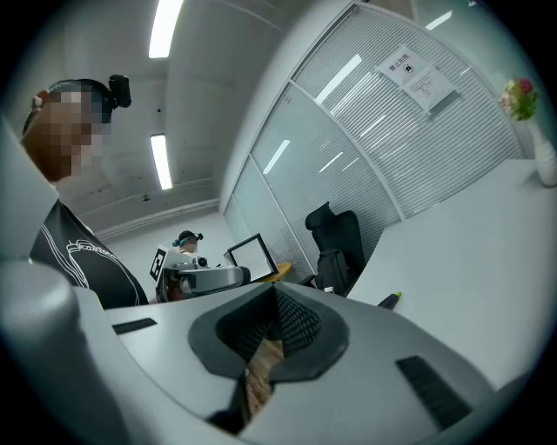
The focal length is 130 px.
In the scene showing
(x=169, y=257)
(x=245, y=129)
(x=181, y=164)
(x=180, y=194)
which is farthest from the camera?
(x=180, y=194)

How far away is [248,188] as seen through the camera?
7.142 ft

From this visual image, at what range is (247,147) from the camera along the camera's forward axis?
1844 mm

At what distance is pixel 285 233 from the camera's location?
5.853 ft

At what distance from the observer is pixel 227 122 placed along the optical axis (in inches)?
82.80

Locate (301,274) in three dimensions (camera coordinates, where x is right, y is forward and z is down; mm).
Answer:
(331, 1756, 764)

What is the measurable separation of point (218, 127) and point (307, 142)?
2.360 meters

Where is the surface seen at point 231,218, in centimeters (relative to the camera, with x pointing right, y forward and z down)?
(-118.3, 320.5, -3.6)

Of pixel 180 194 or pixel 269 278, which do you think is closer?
pixel 269 278

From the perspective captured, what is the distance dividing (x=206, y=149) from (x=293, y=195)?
8.748 feet

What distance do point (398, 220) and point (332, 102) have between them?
106.1 centimetres

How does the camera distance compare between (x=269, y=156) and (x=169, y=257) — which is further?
(x=269, y=156)

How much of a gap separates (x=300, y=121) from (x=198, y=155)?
108.86 inches

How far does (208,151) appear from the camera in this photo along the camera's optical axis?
279.8 cm

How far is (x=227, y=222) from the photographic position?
3.492 m

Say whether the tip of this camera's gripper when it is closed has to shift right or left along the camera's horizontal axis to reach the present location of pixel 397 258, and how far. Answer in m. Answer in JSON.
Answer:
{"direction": "right", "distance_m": 0.513}

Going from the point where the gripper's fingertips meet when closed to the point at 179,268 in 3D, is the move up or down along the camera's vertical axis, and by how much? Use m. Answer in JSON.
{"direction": "down", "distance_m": 0.026}

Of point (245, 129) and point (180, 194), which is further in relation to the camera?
point (180, 194)

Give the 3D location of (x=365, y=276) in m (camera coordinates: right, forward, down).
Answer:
(0.373, 0.477, 0.244)

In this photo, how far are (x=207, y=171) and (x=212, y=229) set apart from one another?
163.9cm

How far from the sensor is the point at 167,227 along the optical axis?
2.925 meters

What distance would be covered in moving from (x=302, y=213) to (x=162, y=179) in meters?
2.480

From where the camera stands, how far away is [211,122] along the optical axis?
2.166 meters

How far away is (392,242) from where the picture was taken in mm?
587

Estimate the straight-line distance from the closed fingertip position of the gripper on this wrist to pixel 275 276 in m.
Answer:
1.344

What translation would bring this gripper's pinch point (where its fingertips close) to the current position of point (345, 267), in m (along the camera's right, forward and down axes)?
(0.491, 0.753, 0.289)

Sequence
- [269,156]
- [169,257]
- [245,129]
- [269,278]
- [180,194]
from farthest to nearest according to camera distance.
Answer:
[180,194]
[245,129]
[269,156]
[269,278]
[169,257]
